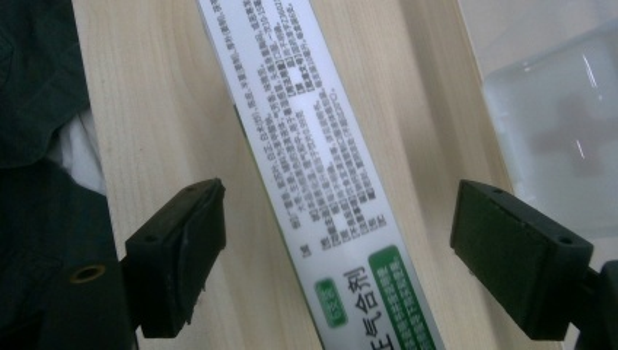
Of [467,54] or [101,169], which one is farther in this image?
[101,169]

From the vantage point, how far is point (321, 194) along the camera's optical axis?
0.09 meters

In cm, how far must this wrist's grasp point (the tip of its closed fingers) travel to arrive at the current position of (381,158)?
7.6

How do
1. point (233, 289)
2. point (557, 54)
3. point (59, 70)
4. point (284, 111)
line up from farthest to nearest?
point (59, 70)
point (557, 54)
point (233, 289)
point (284, 111)

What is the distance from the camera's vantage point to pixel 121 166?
168 millimetres

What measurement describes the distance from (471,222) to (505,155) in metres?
0.12

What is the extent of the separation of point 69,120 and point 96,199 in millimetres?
60

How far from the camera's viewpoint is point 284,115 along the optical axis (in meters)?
0.09

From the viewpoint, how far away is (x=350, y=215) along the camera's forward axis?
88 mm

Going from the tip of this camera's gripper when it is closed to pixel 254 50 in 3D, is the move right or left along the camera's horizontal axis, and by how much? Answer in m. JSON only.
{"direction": "left", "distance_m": 0.024}

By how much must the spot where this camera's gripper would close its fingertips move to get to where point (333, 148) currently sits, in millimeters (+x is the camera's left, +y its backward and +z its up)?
(2, 23, 14)

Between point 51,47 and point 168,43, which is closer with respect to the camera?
point 168,43

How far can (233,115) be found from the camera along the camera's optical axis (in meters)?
0.17

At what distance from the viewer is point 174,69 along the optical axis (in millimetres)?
175

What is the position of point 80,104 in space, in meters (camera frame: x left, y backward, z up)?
(0.163, -0.225, 0.050)

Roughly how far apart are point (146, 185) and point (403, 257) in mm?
140

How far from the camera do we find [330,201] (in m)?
0.09

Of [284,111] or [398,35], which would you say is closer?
[284,111]

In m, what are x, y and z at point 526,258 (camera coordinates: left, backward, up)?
(-0.049, -0.071, -0.019)

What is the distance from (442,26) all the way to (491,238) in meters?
0.15

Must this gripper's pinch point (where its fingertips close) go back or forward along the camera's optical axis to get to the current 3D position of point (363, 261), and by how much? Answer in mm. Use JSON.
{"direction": "back", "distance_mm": 25}

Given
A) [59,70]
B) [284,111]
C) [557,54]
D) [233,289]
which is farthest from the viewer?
[59,70]

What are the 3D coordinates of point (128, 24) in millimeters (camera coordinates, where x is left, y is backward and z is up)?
(100, -175, 84)

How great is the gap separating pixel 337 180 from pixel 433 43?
14.2cm

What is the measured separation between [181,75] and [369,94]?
0.11 m

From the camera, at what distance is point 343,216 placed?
8.8 centimetres

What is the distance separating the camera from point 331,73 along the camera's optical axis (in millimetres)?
91
